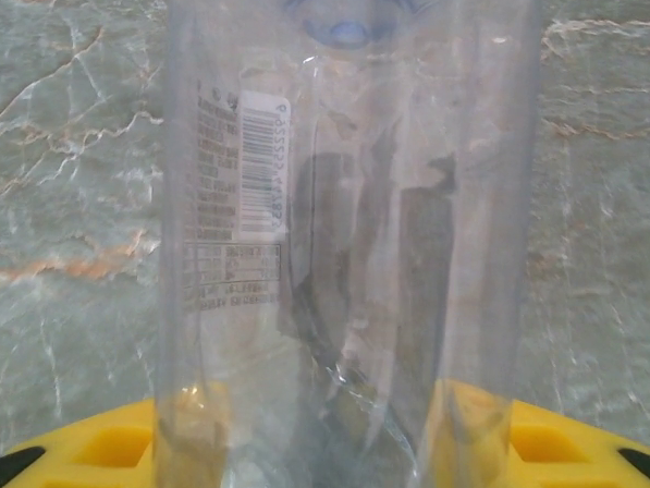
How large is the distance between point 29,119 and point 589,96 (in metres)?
0.171

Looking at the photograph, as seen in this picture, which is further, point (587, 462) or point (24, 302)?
point (24, 302)

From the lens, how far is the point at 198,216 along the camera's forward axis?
0.412 ft

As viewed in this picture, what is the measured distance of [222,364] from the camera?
123 mm

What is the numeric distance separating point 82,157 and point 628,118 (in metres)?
0.167

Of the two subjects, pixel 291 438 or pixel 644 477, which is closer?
pixel 644 477

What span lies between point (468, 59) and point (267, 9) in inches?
2.44

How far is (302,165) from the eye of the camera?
125 mm

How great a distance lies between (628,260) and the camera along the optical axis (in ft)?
0.421

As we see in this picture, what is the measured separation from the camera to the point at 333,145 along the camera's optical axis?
12.5 centimetres

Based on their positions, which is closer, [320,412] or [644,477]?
[644,477]

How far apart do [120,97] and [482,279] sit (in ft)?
0.403

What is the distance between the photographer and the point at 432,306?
126 millimetres

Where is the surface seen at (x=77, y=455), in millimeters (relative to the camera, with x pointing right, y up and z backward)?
(-37, -32, -63)

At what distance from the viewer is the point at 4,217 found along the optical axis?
13.0 centimetres

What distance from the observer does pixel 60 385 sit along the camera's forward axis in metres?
0.131

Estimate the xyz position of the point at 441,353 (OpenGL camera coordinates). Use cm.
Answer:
(3.5, -3.3, -12.6)

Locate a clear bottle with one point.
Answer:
(346, 256)
